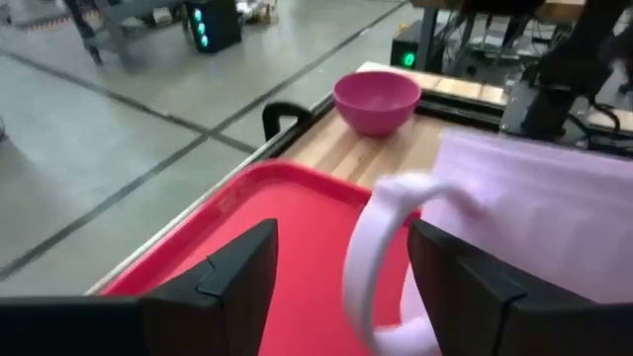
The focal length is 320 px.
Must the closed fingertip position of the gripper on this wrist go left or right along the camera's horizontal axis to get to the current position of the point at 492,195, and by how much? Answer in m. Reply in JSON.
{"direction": "right", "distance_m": 0.043}

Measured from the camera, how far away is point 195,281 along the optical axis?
2.55 inches

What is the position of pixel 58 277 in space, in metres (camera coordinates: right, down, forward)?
(-1.129, 0.417, 1.377)

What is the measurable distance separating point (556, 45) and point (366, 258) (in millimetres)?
526

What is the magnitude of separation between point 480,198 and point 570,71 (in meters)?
0.493

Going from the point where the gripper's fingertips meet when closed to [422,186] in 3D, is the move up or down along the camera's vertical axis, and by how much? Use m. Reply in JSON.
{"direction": "up", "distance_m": 0.018}

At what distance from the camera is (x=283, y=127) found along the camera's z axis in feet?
2.066

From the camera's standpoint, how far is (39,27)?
395.8 centimetres

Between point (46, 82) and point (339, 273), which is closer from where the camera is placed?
point (339, 273)

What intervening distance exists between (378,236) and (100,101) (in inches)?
121.79

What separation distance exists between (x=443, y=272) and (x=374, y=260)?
1.8 cm

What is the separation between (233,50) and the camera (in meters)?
3.170

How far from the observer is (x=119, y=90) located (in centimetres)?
265.5

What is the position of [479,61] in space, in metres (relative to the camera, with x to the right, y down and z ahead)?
(1.181, -0.880, 2.339)

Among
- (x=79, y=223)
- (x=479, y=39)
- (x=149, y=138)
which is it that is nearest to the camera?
(x=79, y=223)

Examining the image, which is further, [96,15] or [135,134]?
[96,15]

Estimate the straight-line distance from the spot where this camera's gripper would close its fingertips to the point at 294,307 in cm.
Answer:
26.1

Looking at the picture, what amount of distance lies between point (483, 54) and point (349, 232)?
101.07 inches

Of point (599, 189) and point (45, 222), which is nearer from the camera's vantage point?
point (599, 189)

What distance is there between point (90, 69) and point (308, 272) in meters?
3.600

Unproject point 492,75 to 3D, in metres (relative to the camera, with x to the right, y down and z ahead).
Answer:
(1.182, -0.722, 2.168)

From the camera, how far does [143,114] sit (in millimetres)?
2353

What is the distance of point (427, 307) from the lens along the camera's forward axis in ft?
0.301

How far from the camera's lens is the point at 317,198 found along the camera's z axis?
0.459 meters

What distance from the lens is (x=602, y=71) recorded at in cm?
43.4

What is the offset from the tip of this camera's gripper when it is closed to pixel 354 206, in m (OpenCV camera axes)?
(0.039, 0.015, 0.333)

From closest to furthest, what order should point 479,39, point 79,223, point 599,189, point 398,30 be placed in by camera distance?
point 599,189, point 79,223, point 479,39, point 398,30
